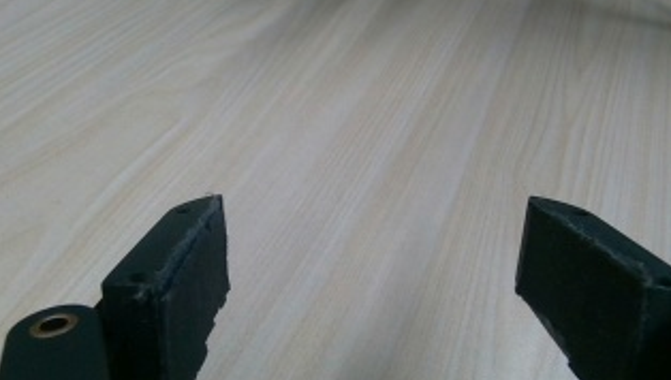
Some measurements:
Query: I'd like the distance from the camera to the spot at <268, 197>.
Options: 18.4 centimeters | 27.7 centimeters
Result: 18.4 centimeters
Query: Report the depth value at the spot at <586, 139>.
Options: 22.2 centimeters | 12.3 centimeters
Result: 22.2 centimeters
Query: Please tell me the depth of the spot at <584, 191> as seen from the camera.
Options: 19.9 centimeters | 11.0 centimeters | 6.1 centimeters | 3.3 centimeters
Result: 19.9 centimeters
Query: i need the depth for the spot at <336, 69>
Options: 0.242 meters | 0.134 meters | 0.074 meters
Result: 0.242 meters
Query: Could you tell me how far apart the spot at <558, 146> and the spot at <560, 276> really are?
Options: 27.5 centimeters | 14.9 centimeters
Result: 14.9 centimeters
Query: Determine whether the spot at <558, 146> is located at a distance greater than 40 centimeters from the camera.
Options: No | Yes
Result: No
